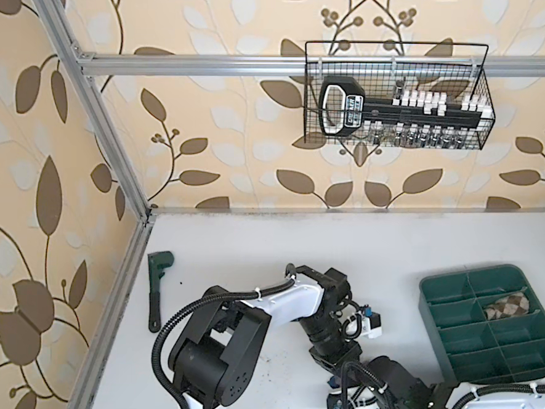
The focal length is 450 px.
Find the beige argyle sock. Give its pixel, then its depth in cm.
(515, 303), 96.0 cm
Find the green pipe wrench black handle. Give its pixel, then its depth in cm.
(157, 260), 110.7 cm
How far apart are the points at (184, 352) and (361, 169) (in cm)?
73.0
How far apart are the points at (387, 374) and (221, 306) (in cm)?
27.4
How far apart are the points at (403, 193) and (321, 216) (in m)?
0.231
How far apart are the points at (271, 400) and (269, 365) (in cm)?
7.0
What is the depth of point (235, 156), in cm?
112.7
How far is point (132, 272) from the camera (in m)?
1.122
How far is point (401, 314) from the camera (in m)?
1.016
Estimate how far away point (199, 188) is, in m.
1.212
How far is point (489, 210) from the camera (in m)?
1.256
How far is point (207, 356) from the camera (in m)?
0.558
